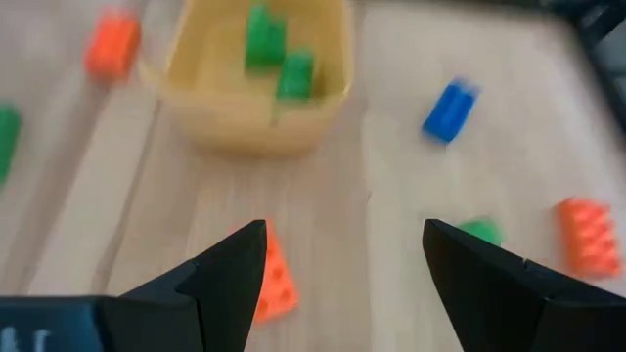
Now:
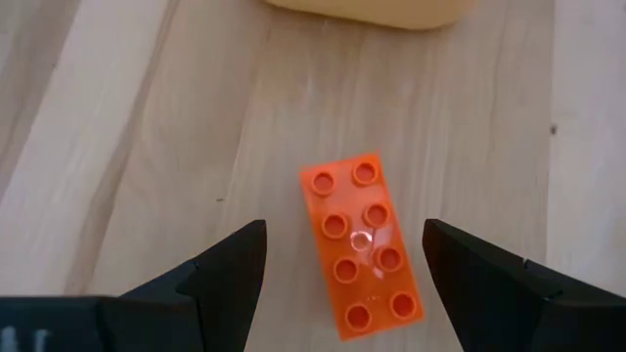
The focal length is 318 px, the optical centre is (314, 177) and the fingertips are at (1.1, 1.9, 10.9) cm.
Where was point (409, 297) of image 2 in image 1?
[288, 291]
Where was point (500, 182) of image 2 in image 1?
[341, 232]
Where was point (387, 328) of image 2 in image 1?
[277, 309]
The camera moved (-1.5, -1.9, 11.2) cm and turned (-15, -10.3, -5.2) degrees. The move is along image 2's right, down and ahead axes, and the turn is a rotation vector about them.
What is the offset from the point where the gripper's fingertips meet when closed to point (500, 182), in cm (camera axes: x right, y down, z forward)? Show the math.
In image 1: (341, 232)
Lens distortion: small
With the camera's turn undone = (341, 232) rotated by (15, 10.3, 5.2) degrees = (398, 153)
Shift in x = 398 - 500 = -102 px
Pixels from centre = 398 - 314 = 84 px
Depth = (focal length * move right - pixels from centre * move ahead) / shift = (318 * (-1.5) - 84 * 11.2) / (-102) = (-477 - 940.8) / (-102) = -1417.8 / (-102) = 13.9 cm
Right of the camera = (x - centre x) * depth / focal length = (500 - 314) * 13.9 / 318 = 8.1 cm
Down from the camera = (y - centre y) * depth / focal length = (182 - 177) * 13.9 / 318 = 0.2 cm
From the fingertips = (right, down, depth) - fingertips = (8.1, 0.2, 13.9) - (1.1, 1.9, 10.9) = (7.0, -1.7, 3.0) cm
If I closed now, would that point be between the fingertips? no
